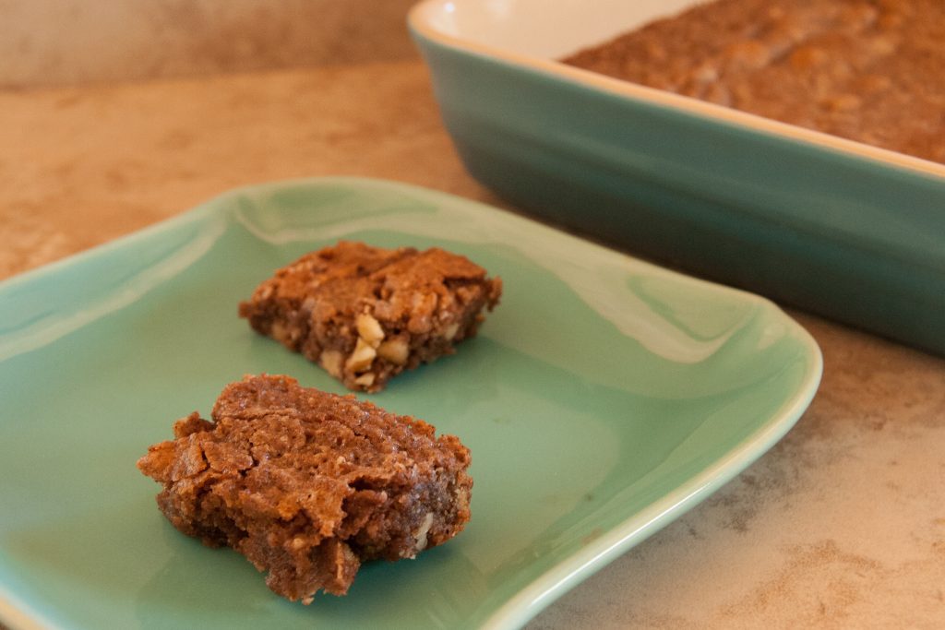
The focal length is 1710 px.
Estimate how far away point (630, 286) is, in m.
0.397
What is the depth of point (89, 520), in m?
0.336
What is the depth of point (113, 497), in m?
0.343
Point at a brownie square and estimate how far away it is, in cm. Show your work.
Location: (311, 482)
Opposite edges: (138, 463), (467, 500)
Size in pixels = √((467 - 138)² + (500 - 463)²) = 331 px
Real size ≈ 6.2 cm
Distance from the camera = focal length · real size / size in pixels = 1710 · 6.2 / 331 = 32.0 cm
